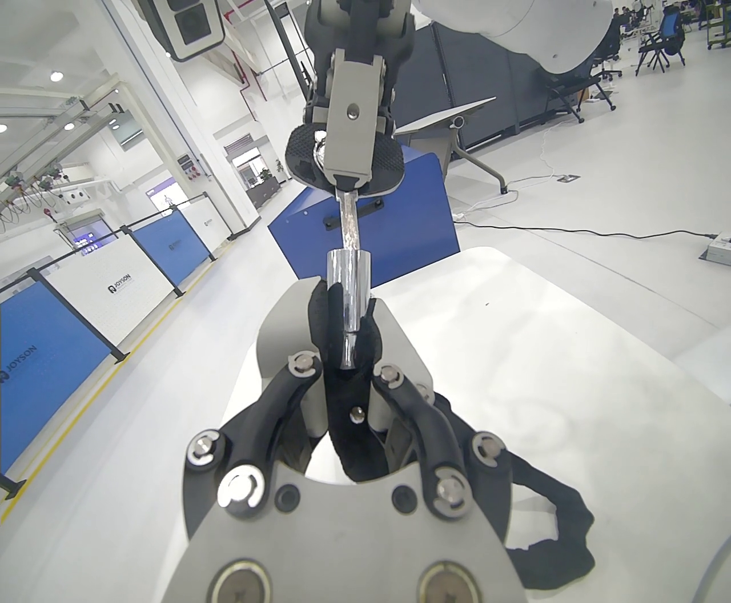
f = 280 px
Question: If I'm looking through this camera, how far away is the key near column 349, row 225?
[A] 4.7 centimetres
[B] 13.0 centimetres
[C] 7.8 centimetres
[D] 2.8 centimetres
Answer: [B]

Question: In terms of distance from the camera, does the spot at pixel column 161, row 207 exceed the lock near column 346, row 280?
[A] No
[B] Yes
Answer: [B]

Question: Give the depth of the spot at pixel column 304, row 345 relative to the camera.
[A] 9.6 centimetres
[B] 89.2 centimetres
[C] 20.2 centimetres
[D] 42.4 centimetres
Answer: [A]

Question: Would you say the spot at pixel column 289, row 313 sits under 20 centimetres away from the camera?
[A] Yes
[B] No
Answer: [A]

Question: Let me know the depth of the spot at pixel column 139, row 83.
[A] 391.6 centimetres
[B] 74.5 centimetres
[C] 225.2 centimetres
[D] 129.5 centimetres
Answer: [A]

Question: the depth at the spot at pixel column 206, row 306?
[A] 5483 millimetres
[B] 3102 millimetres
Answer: [B]

